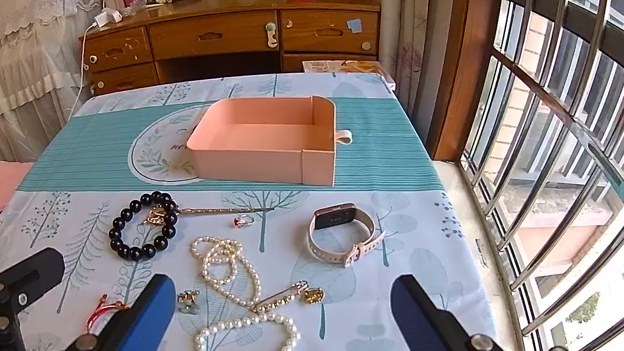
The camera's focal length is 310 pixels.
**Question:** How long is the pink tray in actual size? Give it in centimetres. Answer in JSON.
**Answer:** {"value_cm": 20.2}

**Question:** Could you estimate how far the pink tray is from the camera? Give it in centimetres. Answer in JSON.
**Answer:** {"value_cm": 43.6}

